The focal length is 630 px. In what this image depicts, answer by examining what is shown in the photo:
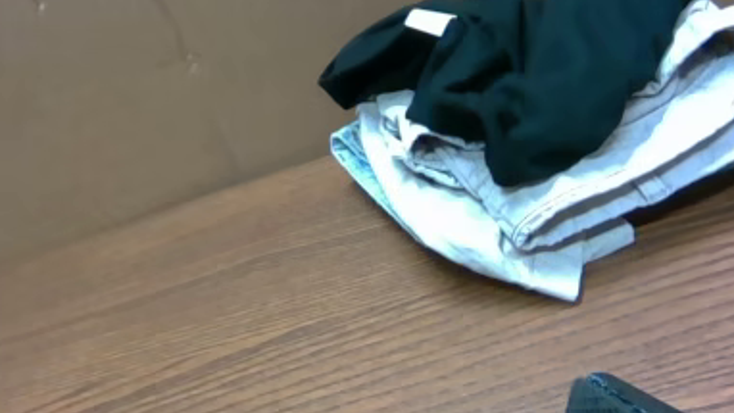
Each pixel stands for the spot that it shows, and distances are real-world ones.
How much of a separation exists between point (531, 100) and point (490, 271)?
0.098 m

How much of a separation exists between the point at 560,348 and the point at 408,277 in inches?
4.52

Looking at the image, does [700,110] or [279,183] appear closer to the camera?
[700,110]

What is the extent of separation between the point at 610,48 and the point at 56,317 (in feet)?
1.549

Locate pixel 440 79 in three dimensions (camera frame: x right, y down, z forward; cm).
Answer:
(4.2, -7.6, 37.8)

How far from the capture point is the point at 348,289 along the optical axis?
17.21 inches

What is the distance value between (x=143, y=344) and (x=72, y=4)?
0.315 meters

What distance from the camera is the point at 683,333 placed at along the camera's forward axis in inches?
13.00

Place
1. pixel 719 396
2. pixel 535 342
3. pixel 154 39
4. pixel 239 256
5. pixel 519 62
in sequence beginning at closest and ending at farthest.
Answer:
1. pixel 719 396
2. pixel 535 342
3. pixel 519 62
4. pixel 239 256
5. pixel 154 39

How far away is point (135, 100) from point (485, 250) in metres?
0.385

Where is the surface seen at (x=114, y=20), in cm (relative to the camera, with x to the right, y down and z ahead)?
(-23.3, -17.2, 54.1)

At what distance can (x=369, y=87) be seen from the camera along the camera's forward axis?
1.542 feet

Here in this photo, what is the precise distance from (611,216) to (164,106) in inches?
16.34

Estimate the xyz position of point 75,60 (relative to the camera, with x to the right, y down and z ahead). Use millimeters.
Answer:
(-276, -139, 553)

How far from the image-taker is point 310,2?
56.6cm

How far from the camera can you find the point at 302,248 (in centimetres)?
49.8

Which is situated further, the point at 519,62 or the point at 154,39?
the point at 154,39

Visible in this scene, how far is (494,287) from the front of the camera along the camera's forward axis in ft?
1.305

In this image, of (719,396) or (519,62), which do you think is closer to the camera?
(719,396)

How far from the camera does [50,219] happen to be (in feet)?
2.077

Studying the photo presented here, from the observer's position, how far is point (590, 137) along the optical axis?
0.353 metres

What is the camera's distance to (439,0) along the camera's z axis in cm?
45.5

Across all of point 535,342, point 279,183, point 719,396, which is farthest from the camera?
point 279,183
